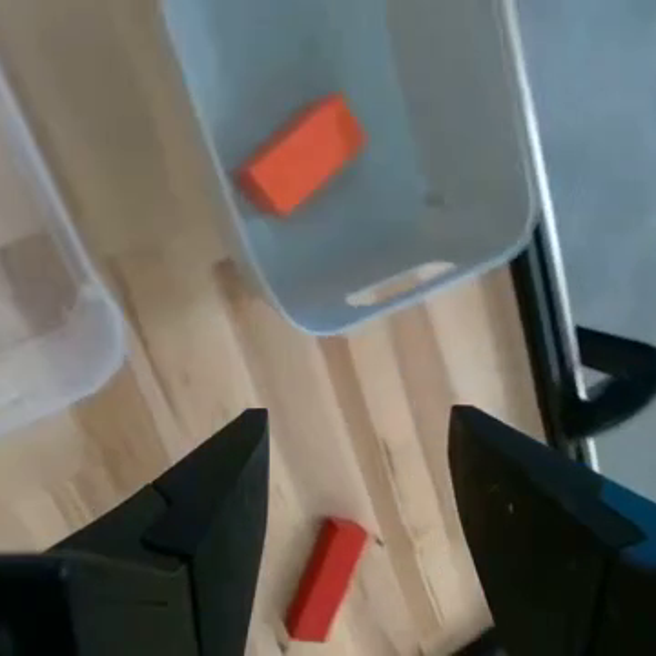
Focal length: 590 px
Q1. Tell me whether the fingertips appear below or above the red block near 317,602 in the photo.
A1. above

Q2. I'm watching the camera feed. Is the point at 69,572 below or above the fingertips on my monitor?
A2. below

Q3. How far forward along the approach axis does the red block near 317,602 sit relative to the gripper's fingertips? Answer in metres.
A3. 0.181 metres

